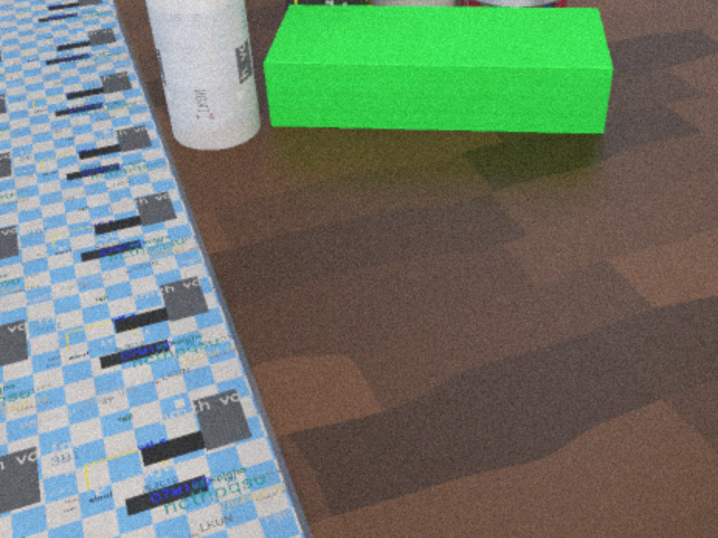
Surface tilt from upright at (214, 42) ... 0°
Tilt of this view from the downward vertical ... 51°
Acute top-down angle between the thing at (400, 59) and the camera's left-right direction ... 7°
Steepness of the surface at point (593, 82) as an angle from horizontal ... 90°
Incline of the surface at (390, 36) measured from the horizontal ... 0°
